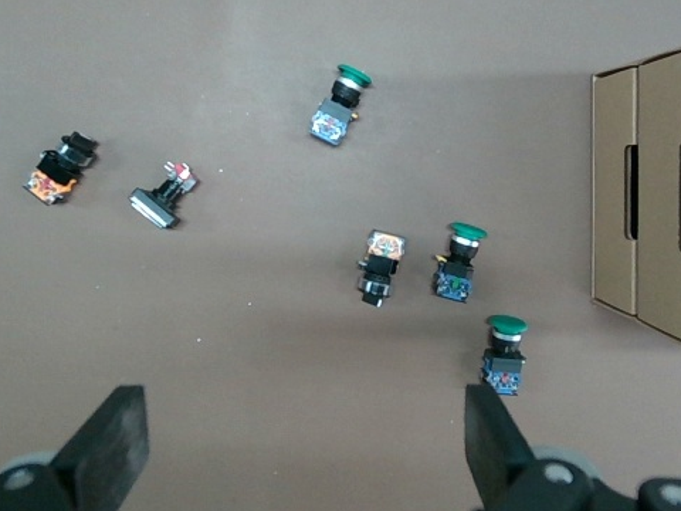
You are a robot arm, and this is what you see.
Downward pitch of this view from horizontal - 81 degrees
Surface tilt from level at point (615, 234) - 89 degrees
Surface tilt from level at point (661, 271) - 89 degrees
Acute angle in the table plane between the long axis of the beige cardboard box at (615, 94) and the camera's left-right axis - 89 degrees
